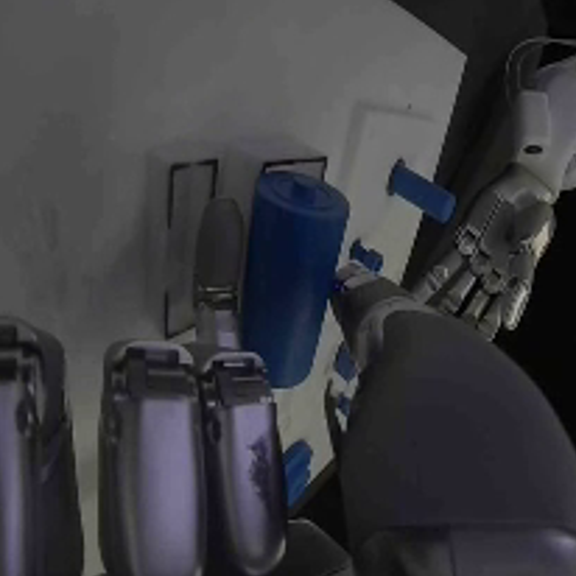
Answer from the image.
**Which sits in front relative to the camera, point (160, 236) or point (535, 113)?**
point (160, 236)

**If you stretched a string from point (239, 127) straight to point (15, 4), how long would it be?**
around 3.4 in

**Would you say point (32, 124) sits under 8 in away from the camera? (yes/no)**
yes

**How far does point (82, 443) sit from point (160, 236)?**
around 3.1 in

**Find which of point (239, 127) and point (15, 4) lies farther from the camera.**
point (239, 127)

